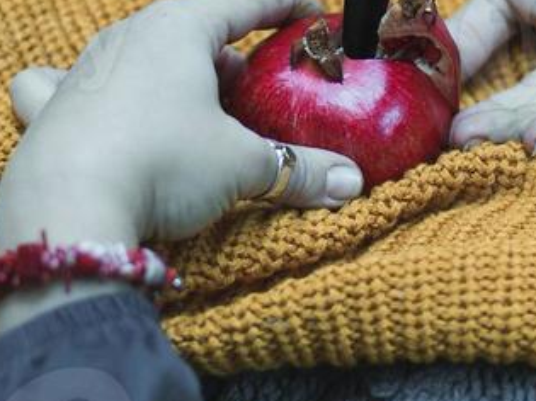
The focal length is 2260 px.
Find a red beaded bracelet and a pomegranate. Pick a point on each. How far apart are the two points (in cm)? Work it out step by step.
Red beaded bracelet: at (60, 271), depth ~ 73.4 cm
Pomegranate: at (356, 89), depth ~ 80.5 cm
Offset across the image ~ 11.2 cm
Depth offset = 80.5 - 73.4 = 7.1 cm
Straight-line distance = sqrt(offset across the image**2 + depth offset**2) = sqrt(11.2**2 + 7.1**2) = 13.3 cm
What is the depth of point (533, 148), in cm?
83.0
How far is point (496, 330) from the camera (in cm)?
77.2
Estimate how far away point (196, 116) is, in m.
0.772
